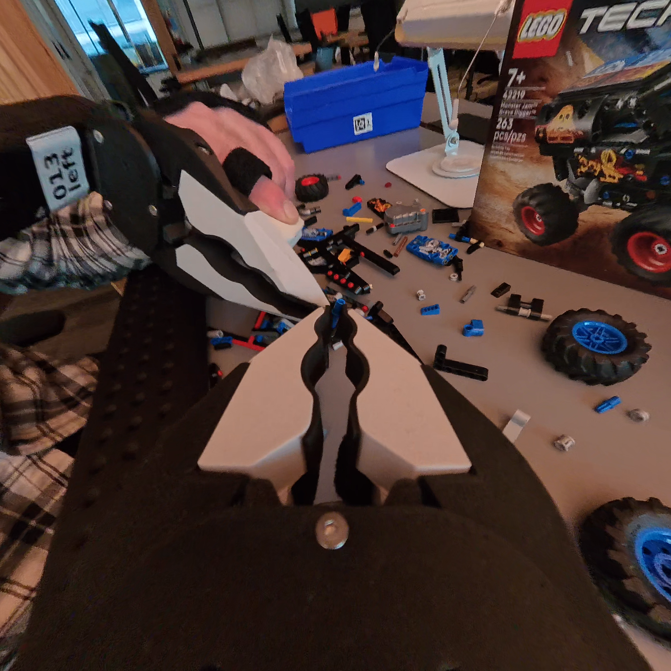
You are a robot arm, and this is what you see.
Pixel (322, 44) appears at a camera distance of 374 centimetres.
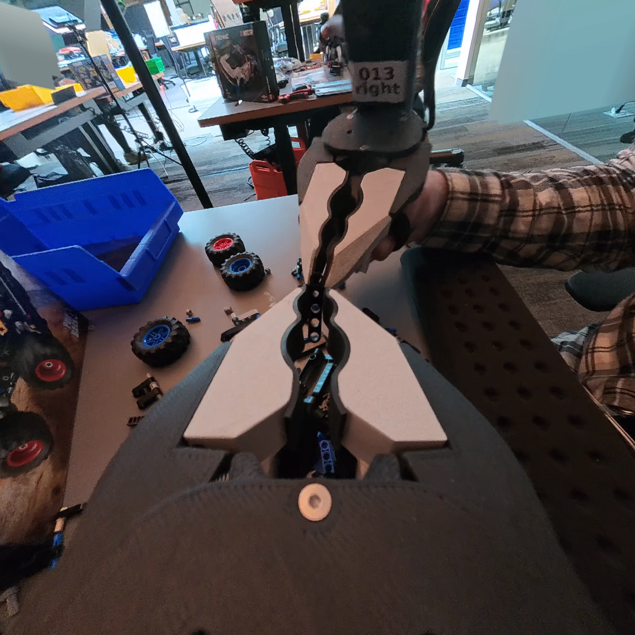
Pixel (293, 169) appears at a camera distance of 150 centimetres.
